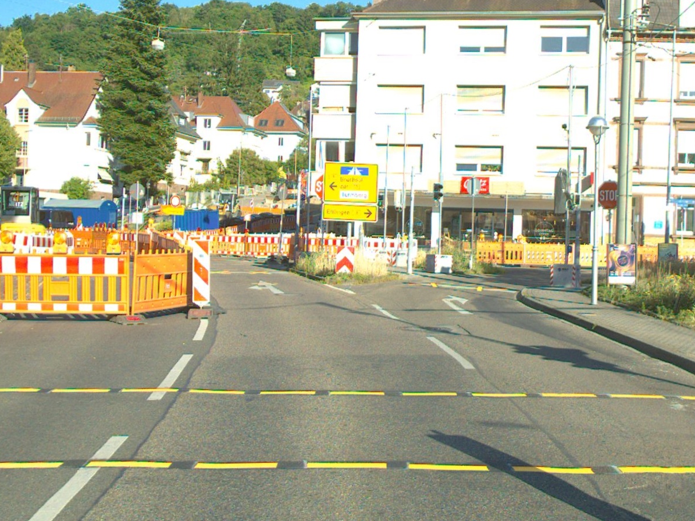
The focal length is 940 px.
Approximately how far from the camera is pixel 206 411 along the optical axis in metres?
7.94

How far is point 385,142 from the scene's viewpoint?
49.4m

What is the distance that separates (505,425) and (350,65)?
44.3m

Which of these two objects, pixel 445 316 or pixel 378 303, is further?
pixel 378 303

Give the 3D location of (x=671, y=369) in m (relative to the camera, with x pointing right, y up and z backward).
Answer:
(3.80, -1.22, -10.92)

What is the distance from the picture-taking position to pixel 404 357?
1124cm

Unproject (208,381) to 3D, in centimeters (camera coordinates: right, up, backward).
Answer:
(-140, -116, -958)

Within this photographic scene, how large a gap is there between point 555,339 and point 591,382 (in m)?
4.00

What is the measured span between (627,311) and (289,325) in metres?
6.71

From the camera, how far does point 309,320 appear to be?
16.1m

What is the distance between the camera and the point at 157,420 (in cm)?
748

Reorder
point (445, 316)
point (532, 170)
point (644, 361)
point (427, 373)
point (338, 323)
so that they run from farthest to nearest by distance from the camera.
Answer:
point (532, 170) → point (445, 316) → point (338, 323) → point (644, 361) → point (427, 373)

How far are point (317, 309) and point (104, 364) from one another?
26.5 feet

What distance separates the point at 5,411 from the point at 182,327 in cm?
670

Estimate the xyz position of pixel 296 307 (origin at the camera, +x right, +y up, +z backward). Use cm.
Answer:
(-100, -88, -1846)

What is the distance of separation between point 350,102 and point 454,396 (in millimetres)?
42943

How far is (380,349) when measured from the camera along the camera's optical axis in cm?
1204

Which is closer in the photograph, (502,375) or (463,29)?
(502,375)

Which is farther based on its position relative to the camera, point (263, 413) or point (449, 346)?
point (449, 346)

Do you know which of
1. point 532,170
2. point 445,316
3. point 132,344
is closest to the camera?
point 132,344

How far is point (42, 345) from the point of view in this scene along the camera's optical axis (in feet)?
40.6

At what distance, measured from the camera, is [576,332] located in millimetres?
14554

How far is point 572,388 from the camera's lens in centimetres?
934
